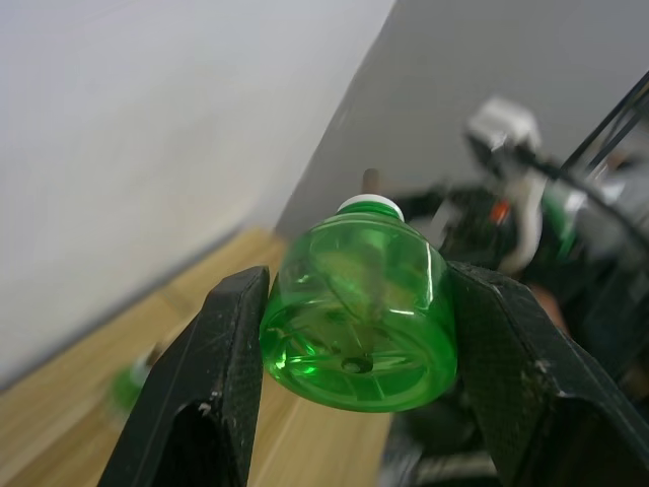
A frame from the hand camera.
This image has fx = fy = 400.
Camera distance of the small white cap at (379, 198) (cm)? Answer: 12.2
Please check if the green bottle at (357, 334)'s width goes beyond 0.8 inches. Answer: Yes.
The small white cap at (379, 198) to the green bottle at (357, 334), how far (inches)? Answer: 2.1
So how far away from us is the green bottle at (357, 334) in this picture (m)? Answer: 0.081
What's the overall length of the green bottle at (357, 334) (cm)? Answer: 6.0
